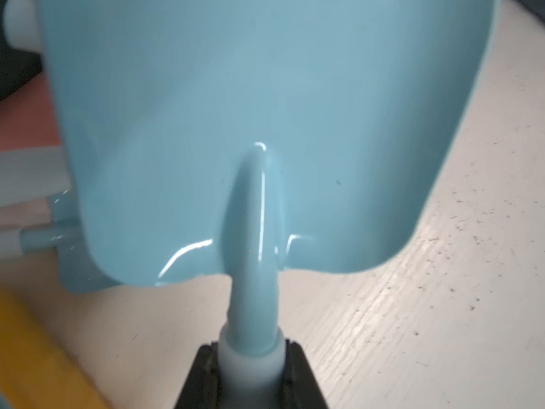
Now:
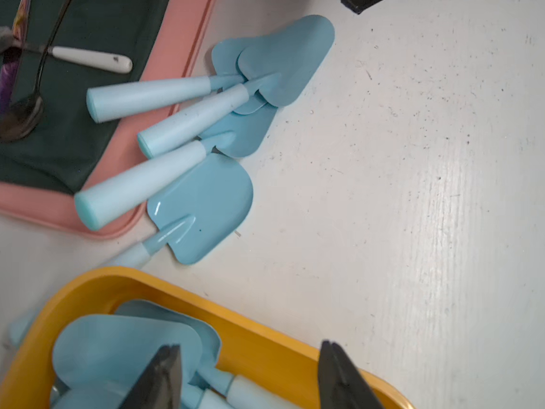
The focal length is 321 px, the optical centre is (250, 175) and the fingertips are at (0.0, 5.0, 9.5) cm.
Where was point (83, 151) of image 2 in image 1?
out of view
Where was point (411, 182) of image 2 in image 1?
[382, 321]
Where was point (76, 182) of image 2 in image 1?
out of view
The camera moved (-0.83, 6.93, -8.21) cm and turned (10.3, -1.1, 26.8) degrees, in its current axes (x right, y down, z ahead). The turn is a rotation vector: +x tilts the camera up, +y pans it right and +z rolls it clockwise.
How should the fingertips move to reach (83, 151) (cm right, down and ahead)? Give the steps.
Same point in image 1: out of view, so can't triangulate
Estimated depth ≈ 28.9 cm
Right of the camera ≈ -15.0 cm
Down from the camera ≈ -2.0 cm
From the fingertips = (right, down, depth) - fingertips = (-15.0, -2.0, 28.9) - (0.0, 5.0, 9.5) = (-15.0, -7.0, 19.4) cm
Is that point where the fingertips would close? no
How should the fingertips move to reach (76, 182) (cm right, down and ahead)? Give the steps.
Same point in image 1: out of view, so can't triangulate
Estimated depth ≈ 27.6 cm
Right of the camera = (x - centre x) * depth / focal length = (76 - 250) * 27.6 / 321 = -15.0 cm
Down from the camera = (y - centre y) * depth / focal length = (182 - 175) * 27.6 / 321 = 0.6 cm
From the fingertips = (right, down, depth) - fingertips = (-15.0, 0.6, 27.6) - (0.0, 5.0, 9.5) = (-15.0, -4.4, 18.1) cm
Is that point where the fingertips would close? no
